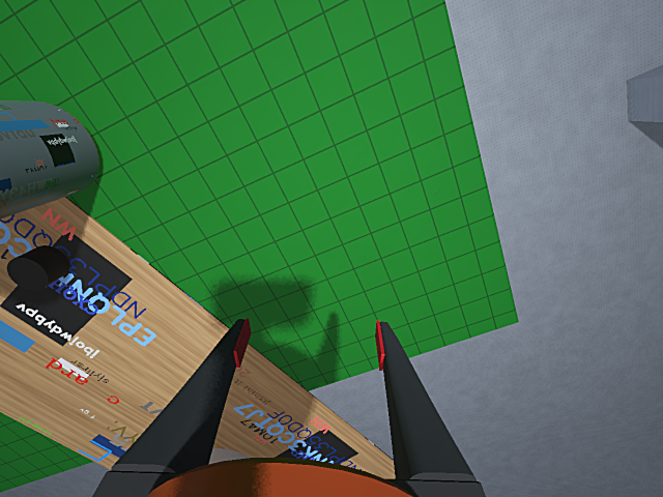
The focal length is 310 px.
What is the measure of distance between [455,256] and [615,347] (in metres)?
1.85

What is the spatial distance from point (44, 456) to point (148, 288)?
24.6cm

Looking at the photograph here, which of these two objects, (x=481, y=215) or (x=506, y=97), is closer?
(x=481, y=215)

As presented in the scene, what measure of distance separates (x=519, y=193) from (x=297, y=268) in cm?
121.4

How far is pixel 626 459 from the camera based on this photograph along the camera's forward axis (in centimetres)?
184.3

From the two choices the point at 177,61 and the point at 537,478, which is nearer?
the point at 177,61

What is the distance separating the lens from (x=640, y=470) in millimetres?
1891

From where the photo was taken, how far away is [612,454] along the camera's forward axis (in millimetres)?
1822

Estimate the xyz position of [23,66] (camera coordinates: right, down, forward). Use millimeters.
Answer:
(-171, -101, 173)

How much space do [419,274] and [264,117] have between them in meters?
0.15

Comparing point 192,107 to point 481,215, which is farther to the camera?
point 481,215

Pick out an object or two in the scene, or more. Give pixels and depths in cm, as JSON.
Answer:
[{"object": "cap", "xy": [38, 267], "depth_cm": 20.2}]

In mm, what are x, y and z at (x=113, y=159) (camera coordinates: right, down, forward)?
(-136, -55, 194)

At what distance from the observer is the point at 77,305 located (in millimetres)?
237

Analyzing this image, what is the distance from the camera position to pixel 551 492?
197.4cm

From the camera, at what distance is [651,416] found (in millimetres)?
1693

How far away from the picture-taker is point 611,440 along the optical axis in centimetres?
177.1

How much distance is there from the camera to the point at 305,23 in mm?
167
